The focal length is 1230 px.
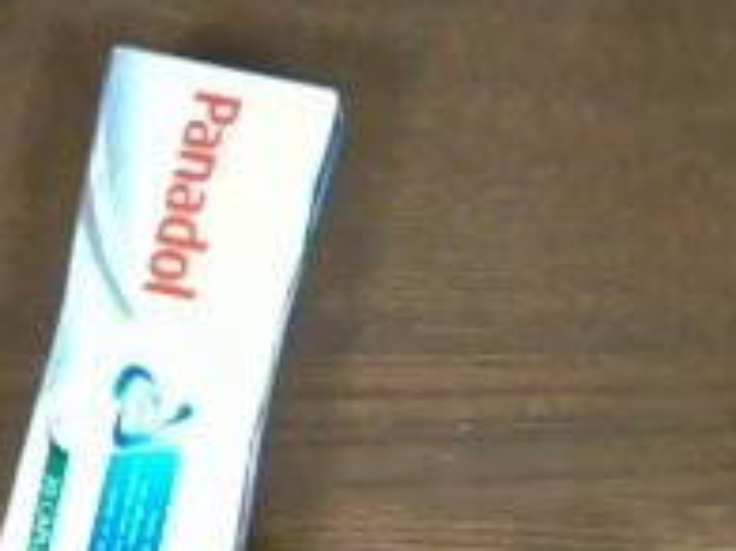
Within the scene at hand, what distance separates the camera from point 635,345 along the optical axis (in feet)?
0.958

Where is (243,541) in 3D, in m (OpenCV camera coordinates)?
(-0.026, 0.058, 0.266)

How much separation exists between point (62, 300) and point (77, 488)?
58 mm

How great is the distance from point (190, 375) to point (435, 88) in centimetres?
9.8

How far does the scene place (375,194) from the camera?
0.304m

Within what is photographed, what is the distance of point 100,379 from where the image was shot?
26.5 cm

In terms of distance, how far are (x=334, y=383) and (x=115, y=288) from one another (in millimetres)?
56

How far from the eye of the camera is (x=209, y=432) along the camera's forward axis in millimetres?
260

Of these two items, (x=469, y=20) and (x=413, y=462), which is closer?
(x=413, y=462)

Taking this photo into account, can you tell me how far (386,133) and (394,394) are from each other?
6.4 centimetres

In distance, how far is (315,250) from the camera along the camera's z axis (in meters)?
0.301

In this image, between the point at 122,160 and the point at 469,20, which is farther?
the point at 469,20

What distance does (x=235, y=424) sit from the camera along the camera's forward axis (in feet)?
0.859

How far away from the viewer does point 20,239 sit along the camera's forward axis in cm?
30.6

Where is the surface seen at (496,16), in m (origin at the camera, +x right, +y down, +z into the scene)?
(0.033, -0.064, 0.313)

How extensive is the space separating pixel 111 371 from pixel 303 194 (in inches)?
2.19

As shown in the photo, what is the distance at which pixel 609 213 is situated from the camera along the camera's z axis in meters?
0.300

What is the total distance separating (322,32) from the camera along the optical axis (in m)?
0.314

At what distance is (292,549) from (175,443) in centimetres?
4.4

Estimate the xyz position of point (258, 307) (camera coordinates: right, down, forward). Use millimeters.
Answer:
(-22, 7, 267)
